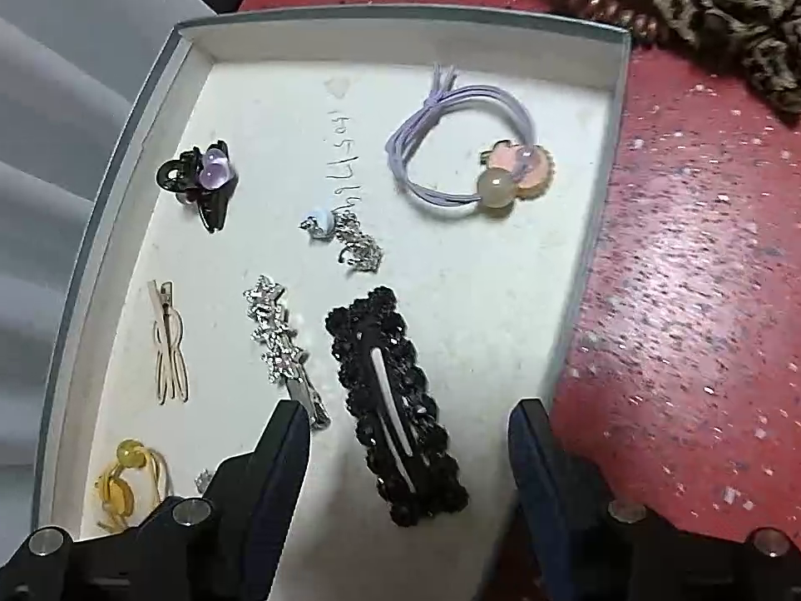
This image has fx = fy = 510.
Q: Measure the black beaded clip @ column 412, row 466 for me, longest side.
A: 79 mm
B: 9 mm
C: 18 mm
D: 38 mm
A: A: 79 mm
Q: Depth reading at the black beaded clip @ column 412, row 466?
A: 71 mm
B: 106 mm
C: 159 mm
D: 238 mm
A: C: 159 mm
